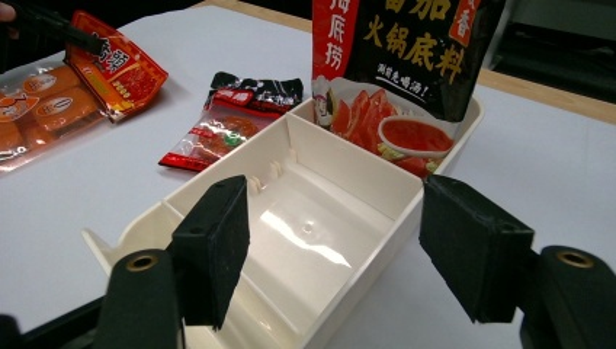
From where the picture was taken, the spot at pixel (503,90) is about 40 centimetres away.
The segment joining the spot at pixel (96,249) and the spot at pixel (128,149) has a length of 22 centimetres.
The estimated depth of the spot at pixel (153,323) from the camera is 5 centimetres.
